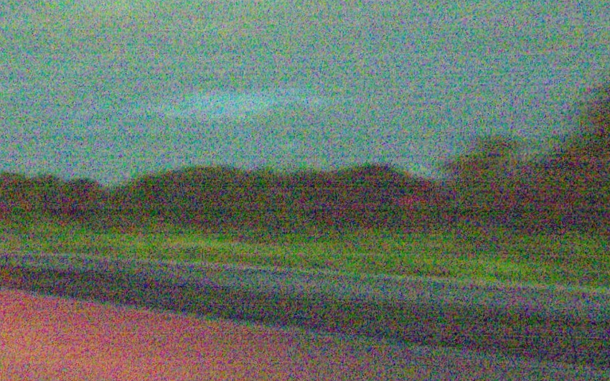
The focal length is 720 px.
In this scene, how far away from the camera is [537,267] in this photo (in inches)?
1012

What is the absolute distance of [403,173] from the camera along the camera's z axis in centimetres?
3213

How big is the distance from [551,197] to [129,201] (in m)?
22.5

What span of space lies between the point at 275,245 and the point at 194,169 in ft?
26.9

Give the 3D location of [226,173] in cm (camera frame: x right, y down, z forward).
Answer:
(-410, -83, 3676)

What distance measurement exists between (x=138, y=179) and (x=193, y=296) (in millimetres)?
33613

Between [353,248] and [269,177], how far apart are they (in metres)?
6.23

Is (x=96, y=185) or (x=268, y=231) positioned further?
(x=96, y=185)

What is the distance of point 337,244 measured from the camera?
31.2 meters

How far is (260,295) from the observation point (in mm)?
8154

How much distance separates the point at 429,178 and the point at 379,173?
2090 millimetres

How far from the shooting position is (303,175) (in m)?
33.9

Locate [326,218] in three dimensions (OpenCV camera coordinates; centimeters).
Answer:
(84, 120, 3188)

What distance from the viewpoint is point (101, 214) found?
40.9 metres

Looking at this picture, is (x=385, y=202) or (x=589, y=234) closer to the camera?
(x=589, y=234)

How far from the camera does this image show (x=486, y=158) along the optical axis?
92.6 feet

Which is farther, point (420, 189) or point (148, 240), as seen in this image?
point (148, 240)

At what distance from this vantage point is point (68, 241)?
126ft

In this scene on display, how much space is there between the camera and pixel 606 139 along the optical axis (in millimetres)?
26204

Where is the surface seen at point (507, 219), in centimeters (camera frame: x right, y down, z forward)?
(754, 107, 2830)

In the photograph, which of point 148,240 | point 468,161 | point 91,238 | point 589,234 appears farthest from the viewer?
point 91,238

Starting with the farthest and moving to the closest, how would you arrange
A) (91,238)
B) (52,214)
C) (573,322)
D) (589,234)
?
(52,214) → (91,238) → (589,234) → (573,322)

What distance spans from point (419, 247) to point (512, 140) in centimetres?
524
